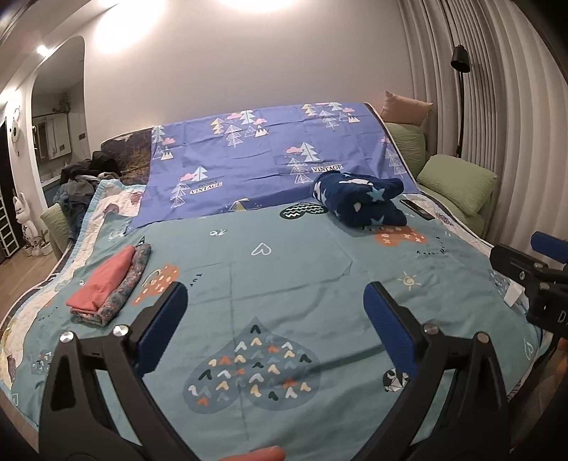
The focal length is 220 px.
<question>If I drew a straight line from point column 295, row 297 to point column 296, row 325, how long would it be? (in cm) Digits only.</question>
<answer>5.4</answer>
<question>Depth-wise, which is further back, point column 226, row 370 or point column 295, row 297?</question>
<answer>point column 295, row 297</answer>
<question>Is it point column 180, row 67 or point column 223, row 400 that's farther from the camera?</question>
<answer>point column 180, row 67</answer>
